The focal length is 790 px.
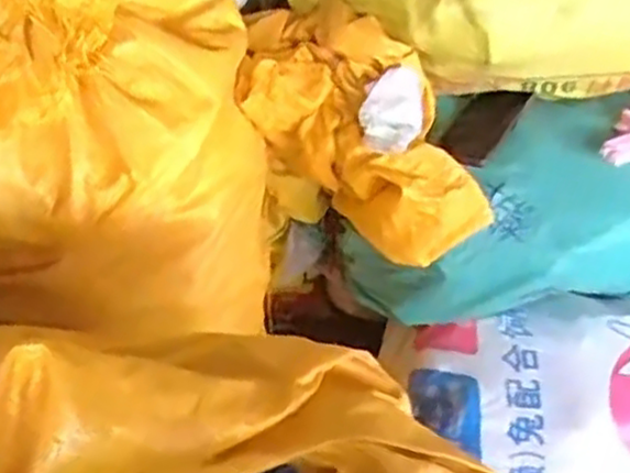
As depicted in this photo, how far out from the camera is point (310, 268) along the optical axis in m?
1.22

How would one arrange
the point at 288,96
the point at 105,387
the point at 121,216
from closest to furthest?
the point at 105,387 < the point at 121,216 < the point at 288,96

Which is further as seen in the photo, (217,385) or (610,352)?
(610,352)

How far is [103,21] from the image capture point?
2.649ft

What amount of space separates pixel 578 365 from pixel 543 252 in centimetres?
16.7

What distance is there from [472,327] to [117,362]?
2.036ft

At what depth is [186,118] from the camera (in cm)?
82.3

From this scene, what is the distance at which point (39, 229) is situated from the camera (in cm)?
80.4

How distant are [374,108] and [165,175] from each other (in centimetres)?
27.4

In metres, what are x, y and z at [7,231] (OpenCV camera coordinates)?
(-0.310, -0.005, 0.804)

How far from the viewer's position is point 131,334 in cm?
87.3

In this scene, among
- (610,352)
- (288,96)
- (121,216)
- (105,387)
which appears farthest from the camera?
(610,352)

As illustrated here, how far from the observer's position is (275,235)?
3.822 feet

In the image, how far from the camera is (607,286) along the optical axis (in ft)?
3.46

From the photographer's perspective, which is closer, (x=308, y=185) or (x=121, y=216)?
(x=121, y=216)

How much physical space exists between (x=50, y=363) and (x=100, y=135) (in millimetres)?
332

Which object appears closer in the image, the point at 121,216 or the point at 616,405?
the point at 121,216

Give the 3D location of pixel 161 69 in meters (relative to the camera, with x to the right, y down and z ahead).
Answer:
(-0.158, -0.171, 0.819)

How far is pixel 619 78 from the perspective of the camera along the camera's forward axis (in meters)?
1.02

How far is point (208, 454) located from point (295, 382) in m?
0.09

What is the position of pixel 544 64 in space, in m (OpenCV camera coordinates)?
(0.277, -0.207, 0.952)

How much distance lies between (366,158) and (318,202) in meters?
0.18

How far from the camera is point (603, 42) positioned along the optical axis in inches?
38.04
